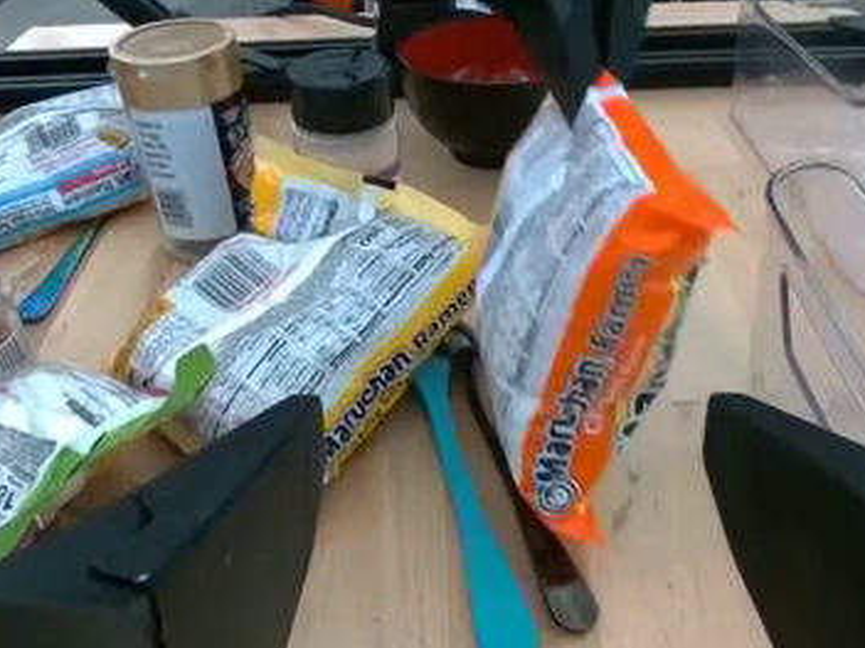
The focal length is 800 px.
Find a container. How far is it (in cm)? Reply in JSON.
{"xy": [176, 70], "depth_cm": 35.5}
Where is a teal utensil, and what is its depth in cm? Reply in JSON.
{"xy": [499, 607], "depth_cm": 25.2}
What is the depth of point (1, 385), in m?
0.262
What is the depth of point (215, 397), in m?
0.281
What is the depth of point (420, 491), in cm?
29.7
